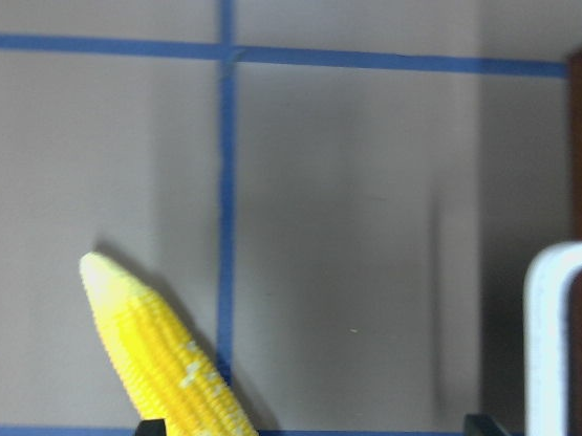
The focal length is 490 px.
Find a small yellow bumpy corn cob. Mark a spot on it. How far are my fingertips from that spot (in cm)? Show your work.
Where the fingertips would meet: pixel (311, 427), depth ≈ 16.0 cm
Small yellow bumpy corn cob: pixel (182, 388), depth ≈ 28.8 cm
Ahead = object depth - fingertip depth = 28.8 - 16.0 = 12.8 cm
Right of the fingertips ≈ -6.6 cm
Down from the fingertips ≈ 2.3 cm
Distance = √(ahead² + right² + down²) = √(12.8² + (-6.6)² + 2.3²) = 14.6 cm
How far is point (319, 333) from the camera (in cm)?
30.9
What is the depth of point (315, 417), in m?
0.314
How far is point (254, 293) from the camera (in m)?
0.309
